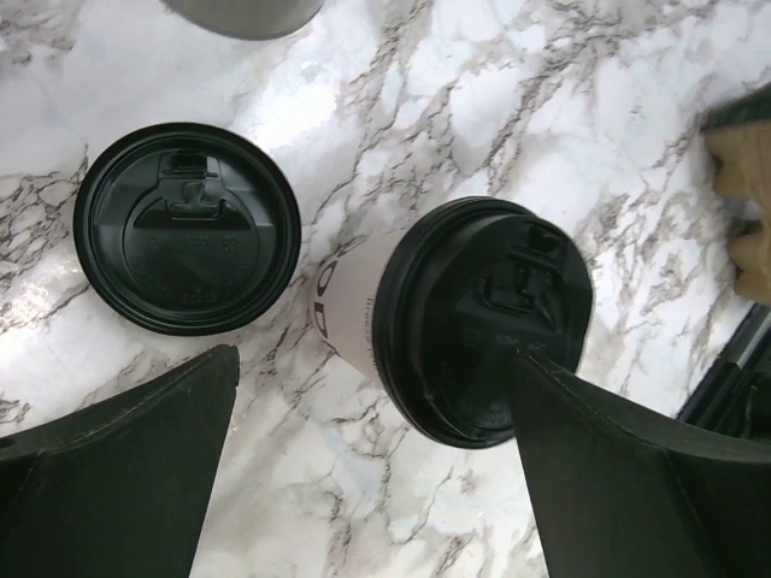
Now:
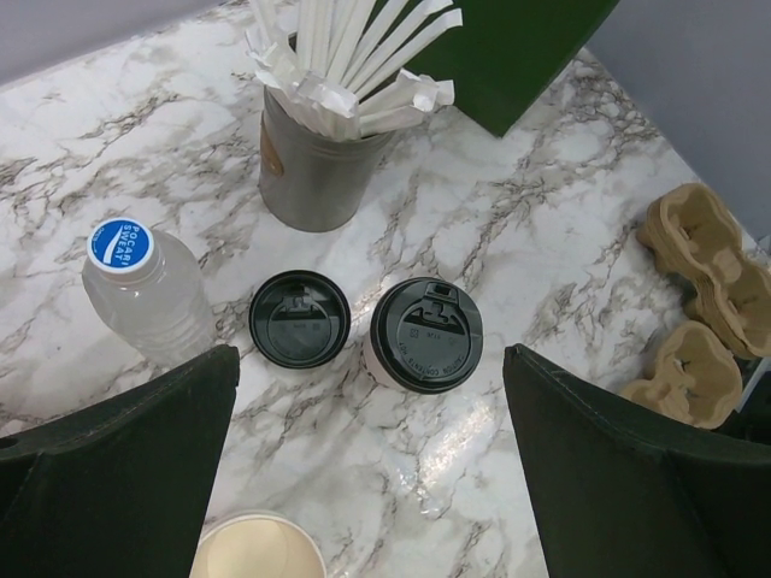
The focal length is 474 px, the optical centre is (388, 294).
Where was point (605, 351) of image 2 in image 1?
[640, 295]
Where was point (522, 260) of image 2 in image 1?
[570, 150]
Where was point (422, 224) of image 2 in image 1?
[437, 59]
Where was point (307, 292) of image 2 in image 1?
[214, 170]
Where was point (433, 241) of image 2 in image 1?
[451, 95]
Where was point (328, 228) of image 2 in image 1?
[262, 33]
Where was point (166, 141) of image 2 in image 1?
out of view
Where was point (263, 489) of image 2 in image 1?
hidden
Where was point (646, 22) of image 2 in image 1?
out of view
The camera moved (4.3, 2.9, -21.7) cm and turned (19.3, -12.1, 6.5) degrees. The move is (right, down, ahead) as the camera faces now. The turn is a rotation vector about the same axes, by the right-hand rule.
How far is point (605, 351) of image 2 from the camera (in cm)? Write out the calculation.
In image 1: (640, 295)
Lens distortion: small
Without the rotation = (640, 295) rotated by (-19.3, 12.1, -6.5) degrees = (815, 432)
Parallax in x = 815 - 605 = 210 px
Pixels from centre = 815 - 388 = 427 px
Depth = (focal length × move right - pixels from centre × move ahead) / parallax = (474 × 4.3 - 427 × (-21.7)) / 210 = (2038.2 - (-9265.9)) / 210 = 11304.1 / 210 = 53.8 cm
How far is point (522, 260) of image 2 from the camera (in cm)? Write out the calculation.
In image 1: (570, 150)
Lens distortion: small
Without the rotation = (570, 150) rotated by (-19.3, 12.1, -6.5) degrees = (673, 281)
Parallax in x = 673 - 522 = 151 px
Pixels from centre = 673 - 388 = 285 px
Depth = (focal length × move right - pixels from centre × move ahead) / parallax = (474 × 4.3 - 285 × (-21.7)) / 151 = (2038.2 - (-6184.5)) / 151 = 8222.7 / 151 = 54.5 cm
